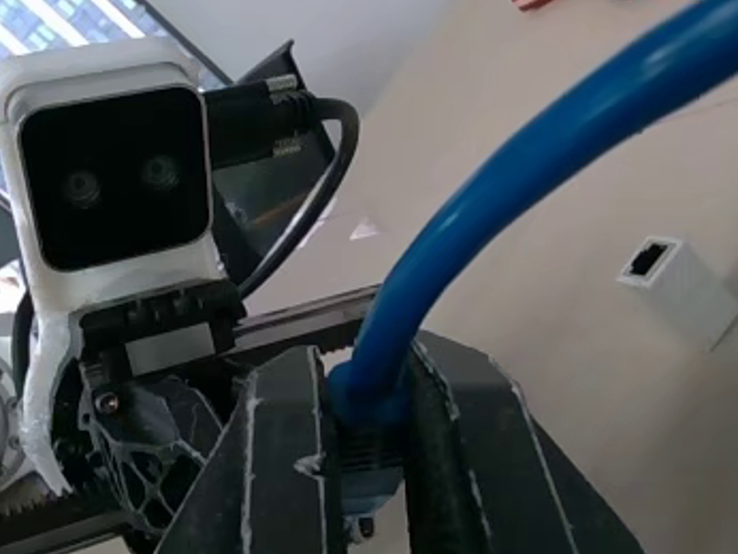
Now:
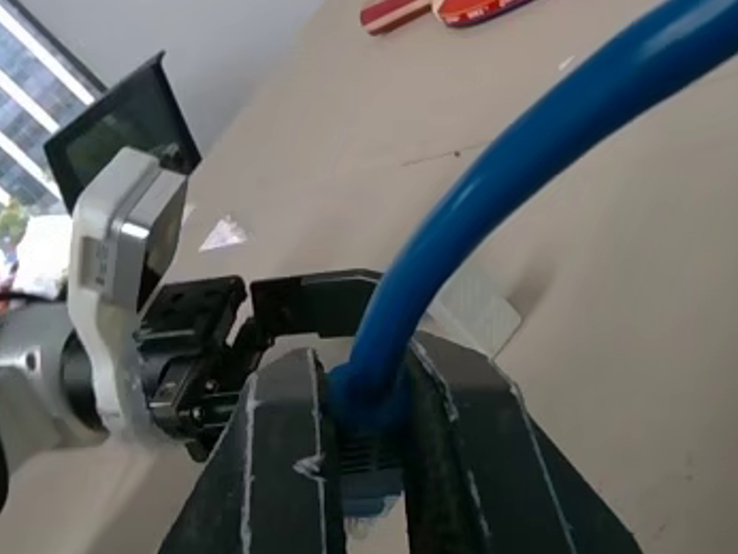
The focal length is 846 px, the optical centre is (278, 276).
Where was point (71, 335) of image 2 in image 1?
moved
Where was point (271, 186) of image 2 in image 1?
[423, 173]
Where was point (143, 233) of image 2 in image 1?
moved
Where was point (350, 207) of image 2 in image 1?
hidden
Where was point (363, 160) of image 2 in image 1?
hidden
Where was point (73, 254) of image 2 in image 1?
moved
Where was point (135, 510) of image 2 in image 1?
hidden
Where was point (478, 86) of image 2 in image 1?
hidden
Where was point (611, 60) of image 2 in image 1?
on the gripper
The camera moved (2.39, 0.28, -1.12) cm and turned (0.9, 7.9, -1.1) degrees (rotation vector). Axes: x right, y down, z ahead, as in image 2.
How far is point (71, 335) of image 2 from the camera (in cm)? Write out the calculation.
Match in image 1: it moved, so can't triangulate
Depth ≈ 32.2 cm
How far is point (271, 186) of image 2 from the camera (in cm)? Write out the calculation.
Match in image 1: (423, 173)
Lens distortion: small
With the camera's turn undone = (423, 173) rotated by (-0.9, -7.9, 1.1) degrees = (307, 189)
Disparity in x = 307 − 271 = 36 px
Pixels from centre = 307 − 278 = 29 px
Depth = (focal length × move right − pixels from centre × move ahead) ÷ disparity = (846 × 2.39 − 29 × (-1.12)) ÷ 36 = (2021.94 − (-32.48)) ÷ 36 = 2054.42 ÷ 36 = 57.1 cm
